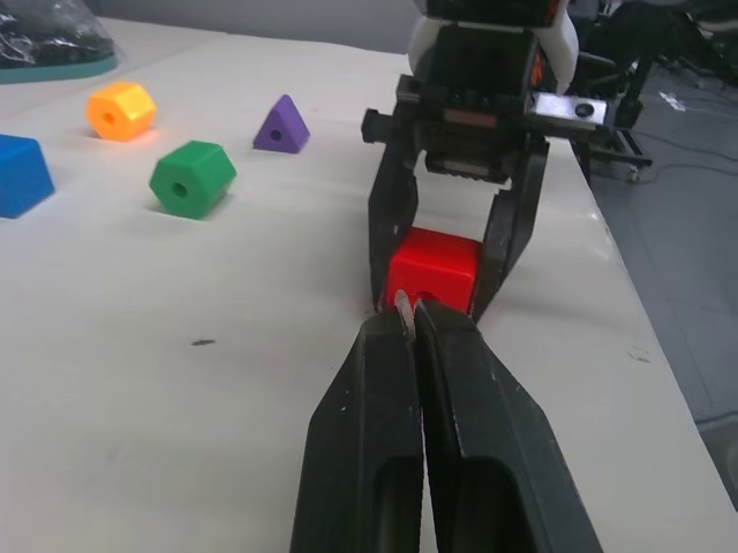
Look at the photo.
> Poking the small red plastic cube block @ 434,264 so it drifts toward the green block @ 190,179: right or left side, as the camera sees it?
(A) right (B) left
A
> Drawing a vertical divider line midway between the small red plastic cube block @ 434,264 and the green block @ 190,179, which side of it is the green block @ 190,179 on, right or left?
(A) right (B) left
B
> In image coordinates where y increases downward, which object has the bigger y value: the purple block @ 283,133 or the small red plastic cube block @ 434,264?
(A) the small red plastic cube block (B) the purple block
A
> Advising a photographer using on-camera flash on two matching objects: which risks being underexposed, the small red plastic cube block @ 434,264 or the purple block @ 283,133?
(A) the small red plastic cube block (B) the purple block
B
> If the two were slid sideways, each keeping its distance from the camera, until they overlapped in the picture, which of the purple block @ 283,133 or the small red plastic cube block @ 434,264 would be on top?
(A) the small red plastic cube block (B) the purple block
A
